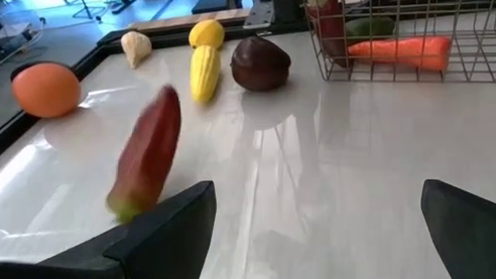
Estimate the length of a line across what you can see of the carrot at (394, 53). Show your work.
Actual span ~ 11.9 cm
Endpoints: (349, 53), (449, 53)
Span in the image = 449 - 349 = 100 px
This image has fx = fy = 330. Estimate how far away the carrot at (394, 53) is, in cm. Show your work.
Distance = focal length * actual span / span in the image = 330 * 11.9 / 100 = 39.3 cm
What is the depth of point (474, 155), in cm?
29.7
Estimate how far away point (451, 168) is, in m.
0.289
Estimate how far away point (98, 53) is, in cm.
60.4
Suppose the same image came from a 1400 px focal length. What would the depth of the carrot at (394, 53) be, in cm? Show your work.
Distance = focal length * actual span / span in the image = 1400 * 11.9 / 100 = 166.6 cm
